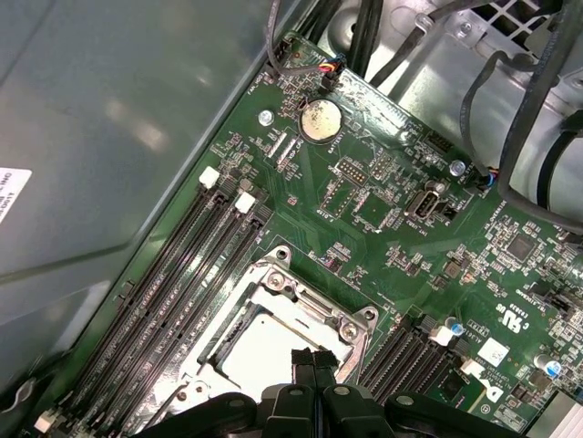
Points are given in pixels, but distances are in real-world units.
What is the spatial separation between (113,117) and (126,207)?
5.6 centimetres

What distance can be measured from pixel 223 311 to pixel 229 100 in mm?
107

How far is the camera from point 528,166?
0.196 metres

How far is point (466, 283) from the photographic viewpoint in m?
0.188

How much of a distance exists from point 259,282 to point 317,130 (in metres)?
0.082

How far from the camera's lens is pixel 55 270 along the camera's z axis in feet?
0.414

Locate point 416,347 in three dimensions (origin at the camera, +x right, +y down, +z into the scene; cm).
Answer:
(6.5, 6.4, 18.7)

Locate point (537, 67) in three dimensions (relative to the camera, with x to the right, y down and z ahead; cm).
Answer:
(8.1, -5.2, 11.7)

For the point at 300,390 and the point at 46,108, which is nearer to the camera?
the point at 46,108

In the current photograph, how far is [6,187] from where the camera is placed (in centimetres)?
8.1

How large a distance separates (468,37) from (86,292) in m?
0.240

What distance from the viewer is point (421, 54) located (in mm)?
194

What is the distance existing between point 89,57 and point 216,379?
0.157 metres

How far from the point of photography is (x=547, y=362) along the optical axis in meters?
0.182

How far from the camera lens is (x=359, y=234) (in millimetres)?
187

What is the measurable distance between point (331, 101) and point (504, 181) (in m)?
0.088

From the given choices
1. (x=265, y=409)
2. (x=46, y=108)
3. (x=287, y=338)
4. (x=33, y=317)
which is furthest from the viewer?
(x=287, y=338)

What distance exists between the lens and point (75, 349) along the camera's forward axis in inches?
7.53

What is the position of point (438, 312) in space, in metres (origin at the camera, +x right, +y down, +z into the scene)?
(0.078, 0.047, 0.189)

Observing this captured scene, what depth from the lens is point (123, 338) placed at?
7.49 inches

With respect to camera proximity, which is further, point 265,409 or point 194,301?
point 194,301

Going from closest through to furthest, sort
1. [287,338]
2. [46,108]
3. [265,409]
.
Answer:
[46,108], [265,409], [287,338]

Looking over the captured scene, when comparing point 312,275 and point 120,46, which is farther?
point 312,275
